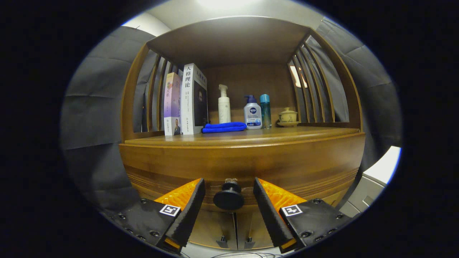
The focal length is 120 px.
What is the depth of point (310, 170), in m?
0.148
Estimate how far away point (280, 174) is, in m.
0.153
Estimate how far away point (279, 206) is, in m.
0.075
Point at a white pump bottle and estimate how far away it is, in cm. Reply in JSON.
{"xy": [223, 99], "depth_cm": 40.1}
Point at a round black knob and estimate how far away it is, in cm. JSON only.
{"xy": [228, 199], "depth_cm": 11.7}
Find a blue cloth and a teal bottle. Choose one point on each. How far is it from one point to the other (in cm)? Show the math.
Blue cloth: pixel (235, 126), depth: about 35.7 cm
Teal bottle: pixel (265, 106), depth: about 40.0 cm
Gap across the image: about 14.2 cm
Depth gap = 40.0 - 35.7 = 4.3 cm
Straight-line distance = sqrt(gap across the image^2 + depth gap^2) = sqrt(14.2^2 + 4.3^2) = 14.8 cm
